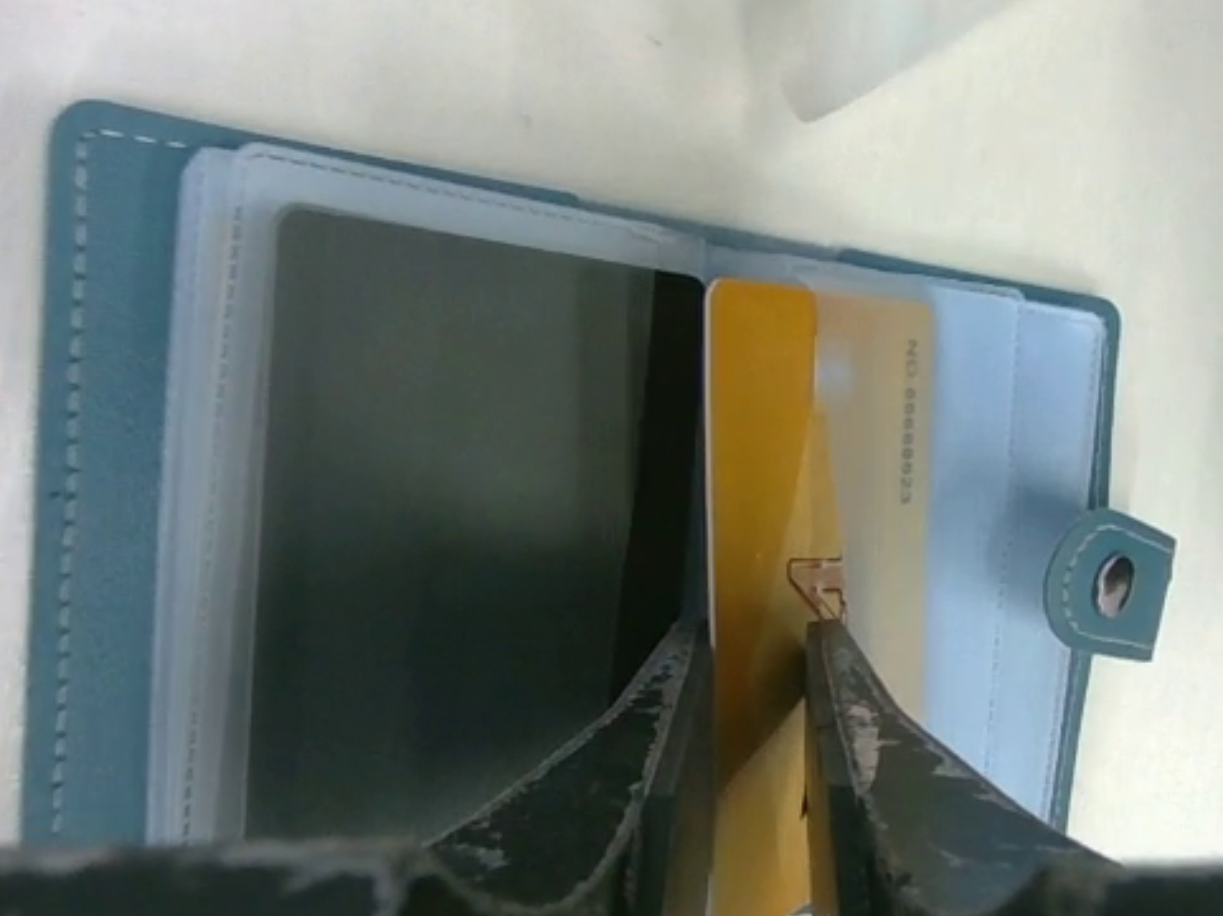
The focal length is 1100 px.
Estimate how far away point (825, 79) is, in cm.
12.7
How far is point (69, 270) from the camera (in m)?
0.120
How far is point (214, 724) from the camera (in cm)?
13.1
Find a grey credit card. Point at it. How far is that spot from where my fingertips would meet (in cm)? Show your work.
Where the fingertips would meet: pixel (759, 648), depth ≈ 14.9 cm
Grey credit card: pixel (475, 356), depth ≈ 14.1 cm
Ahead = object depth − fingertip depth = 14.1 − 14.9 = -0.8 cm
Right of the fingertips ≈ -3.6 cm
Down from the fingertips ≈ -3.8 cm
Straight-line distance = √(ahead² + right² + down²) = √((-0.8)² + (-3.6)² + (-3.8)²) = 5.3 cm
